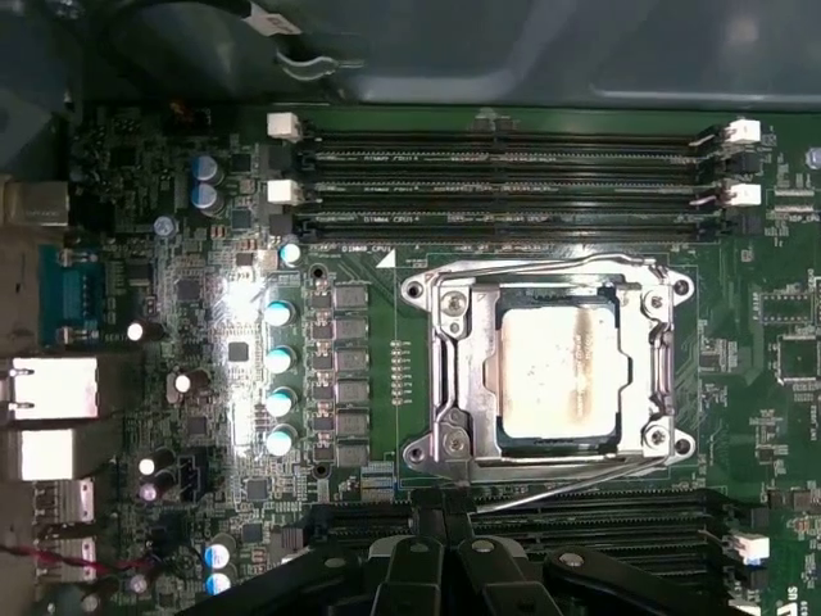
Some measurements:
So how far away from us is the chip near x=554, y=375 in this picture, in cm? Around 16.9 centimeters.
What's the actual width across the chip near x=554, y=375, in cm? About 4.4 centimeters across.
